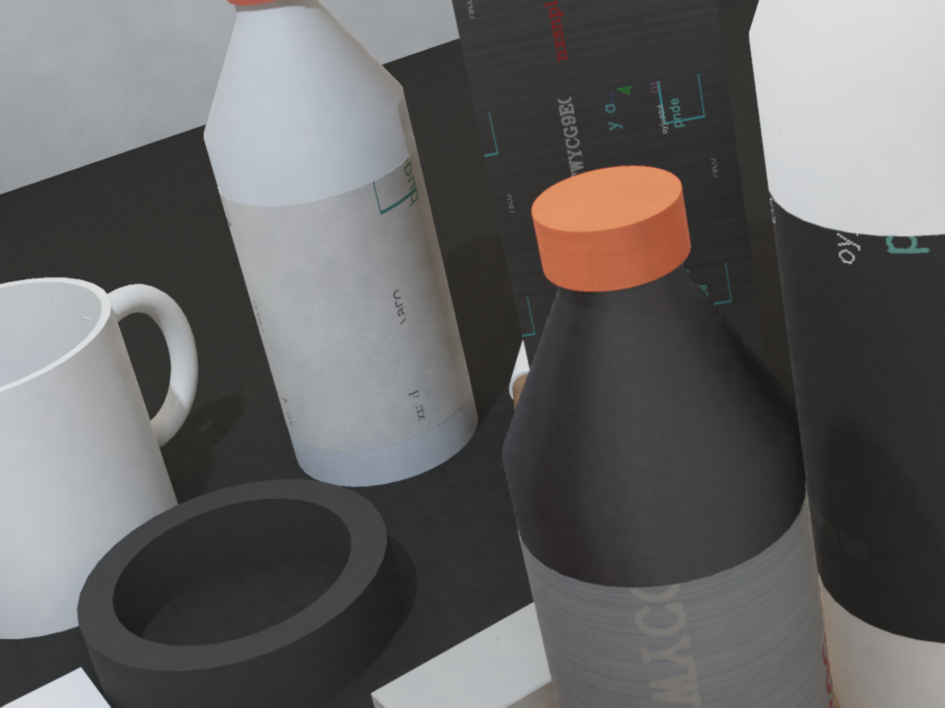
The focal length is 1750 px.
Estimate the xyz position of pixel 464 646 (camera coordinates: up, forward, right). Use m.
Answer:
(-0.083, 0.495, -0.002)

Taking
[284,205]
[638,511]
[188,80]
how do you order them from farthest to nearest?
1. [188,80]
2. [284,205]
3. [638,511]

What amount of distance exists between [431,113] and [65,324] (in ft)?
1.202

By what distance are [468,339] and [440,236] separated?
0.106 m

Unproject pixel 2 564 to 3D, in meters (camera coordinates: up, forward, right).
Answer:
(-0.068, 0.562, -0.151)

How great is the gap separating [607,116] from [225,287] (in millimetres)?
334

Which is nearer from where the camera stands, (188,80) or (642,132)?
(642,132)

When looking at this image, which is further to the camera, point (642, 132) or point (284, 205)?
point (284, 205)

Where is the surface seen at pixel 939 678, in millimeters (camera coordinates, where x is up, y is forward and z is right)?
(-80, 430, 114)

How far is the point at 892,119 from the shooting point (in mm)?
360

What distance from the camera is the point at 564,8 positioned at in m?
0.481

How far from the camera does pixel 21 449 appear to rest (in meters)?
0.546

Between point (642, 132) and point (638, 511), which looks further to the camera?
point (642, 132)

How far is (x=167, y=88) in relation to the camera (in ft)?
3.210

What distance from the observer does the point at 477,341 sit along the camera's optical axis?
0.697m

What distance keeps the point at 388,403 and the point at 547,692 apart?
155mm

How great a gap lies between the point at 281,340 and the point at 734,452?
0.915 feet

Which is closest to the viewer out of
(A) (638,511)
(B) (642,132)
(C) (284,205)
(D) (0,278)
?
(A) (638,511)

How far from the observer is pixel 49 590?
1.864 feet

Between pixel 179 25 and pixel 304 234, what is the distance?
43.5cm

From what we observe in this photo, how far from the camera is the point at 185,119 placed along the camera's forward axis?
0.989m

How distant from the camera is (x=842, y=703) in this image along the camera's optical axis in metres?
0.467

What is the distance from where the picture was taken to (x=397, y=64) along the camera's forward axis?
102.2 cm
